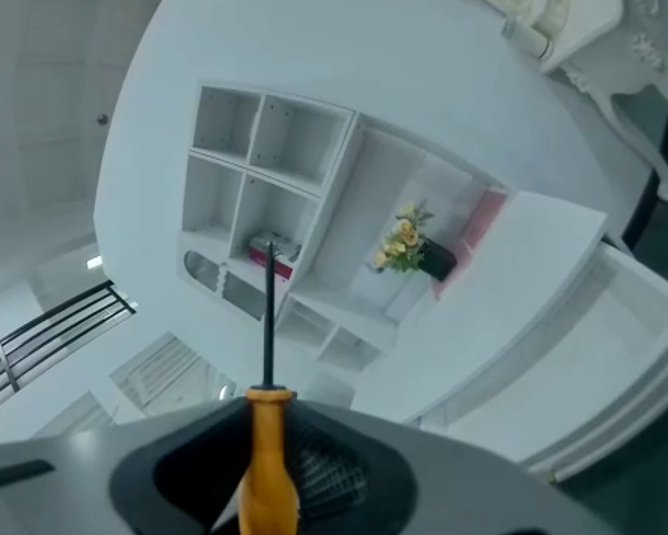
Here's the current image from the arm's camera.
Between the spot at pixel x=239, y=273 and the spot at pixel x=329, y=379, what's closest to the camera?
The spot at pixel x=239, y=273
What is the distance between the camera and the spot at pixel x=299, y=407, in inches? No need to be exact.
Roughly 4 inches
Quick one: depth of the spot at pixel x=140, y=428, in inches? No need to be exact.
Roughly 2 inches
Estimate depth: the spot at pixel x=133, y=261. Measure in inches. No need to be exact.
Roughly 65 inches
How far off is the spot at pixel x=276, y=154 from whoever took this picture, in inches? No need to be exact.
Roughly 37 inches
Check whether the distance from the camera to the spot at pixel x=189, y=235 is below 97 inches. Yes or no?
Yes
